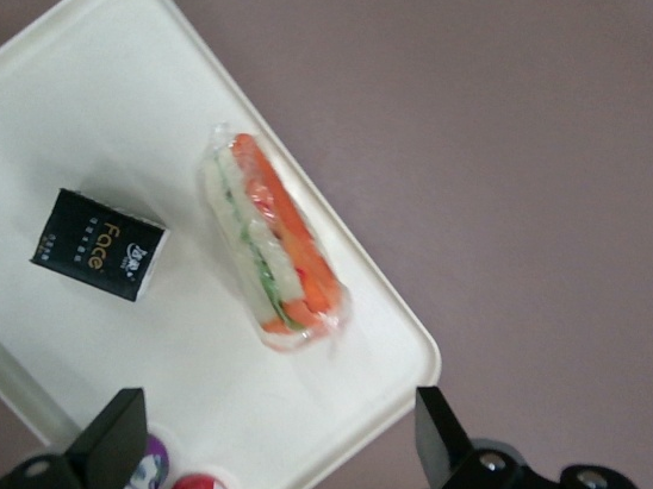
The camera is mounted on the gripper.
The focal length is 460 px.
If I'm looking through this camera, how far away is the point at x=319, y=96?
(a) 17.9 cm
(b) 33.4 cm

(b) 33.4 cm

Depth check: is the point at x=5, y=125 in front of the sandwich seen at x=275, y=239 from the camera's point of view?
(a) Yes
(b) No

(b) No

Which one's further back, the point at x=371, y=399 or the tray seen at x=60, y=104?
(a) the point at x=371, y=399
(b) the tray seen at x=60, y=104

(a) the point at x=371, y=399

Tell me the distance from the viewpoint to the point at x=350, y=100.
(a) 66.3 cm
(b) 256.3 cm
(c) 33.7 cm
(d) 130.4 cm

(c) 33.7 cm

